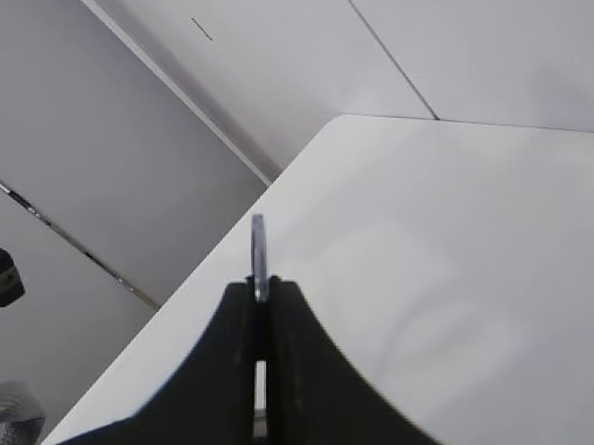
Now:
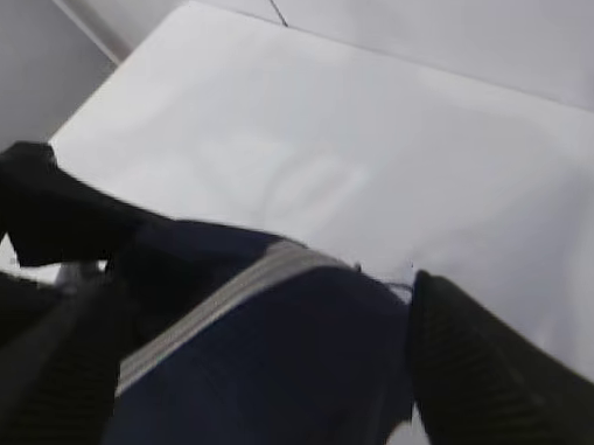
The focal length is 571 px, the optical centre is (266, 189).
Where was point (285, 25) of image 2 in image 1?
[437, 119]
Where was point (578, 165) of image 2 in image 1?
out of view
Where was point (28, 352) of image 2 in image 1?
on the gripper
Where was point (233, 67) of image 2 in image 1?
[382, 168]
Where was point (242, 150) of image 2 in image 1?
[390, 247]
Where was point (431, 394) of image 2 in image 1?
on the gripper
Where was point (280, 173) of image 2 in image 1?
[435, 268]
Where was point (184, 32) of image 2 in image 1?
[334, 144]
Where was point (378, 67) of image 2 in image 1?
[549, 144]
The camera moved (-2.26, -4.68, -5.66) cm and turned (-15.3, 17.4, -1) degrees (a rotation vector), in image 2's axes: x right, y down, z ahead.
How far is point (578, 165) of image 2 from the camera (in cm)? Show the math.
Same point in image 1: out of view, so can't triangulate
Depth ~ 40.8 cm
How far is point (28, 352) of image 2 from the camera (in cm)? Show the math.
Same point in image 1: it moves with the camera, so can't triangulate
Depth ~ 8.6 cm
